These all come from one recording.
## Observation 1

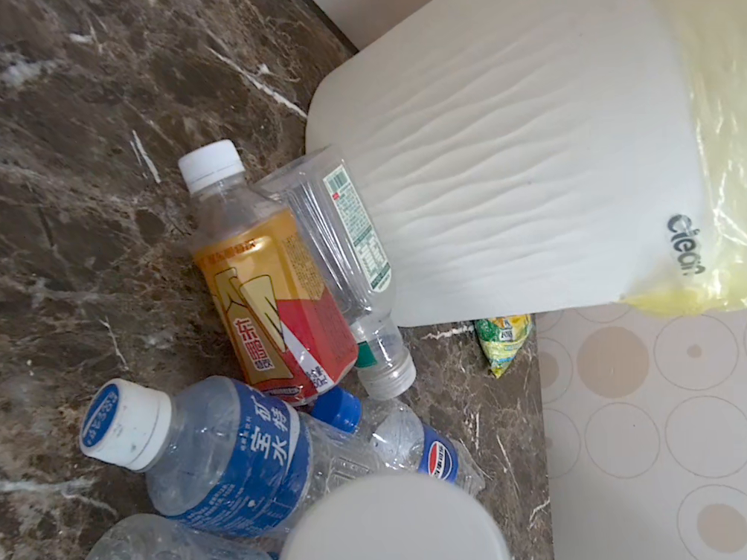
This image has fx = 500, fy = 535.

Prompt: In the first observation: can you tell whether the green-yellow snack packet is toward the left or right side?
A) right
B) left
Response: A

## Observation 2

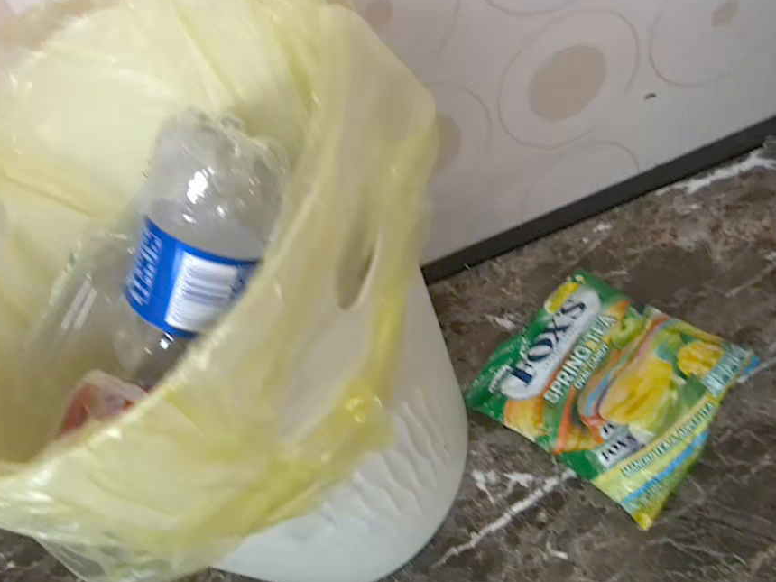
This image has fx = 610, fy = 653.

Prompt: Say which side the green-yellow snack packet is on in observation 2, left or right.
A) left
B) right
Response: B

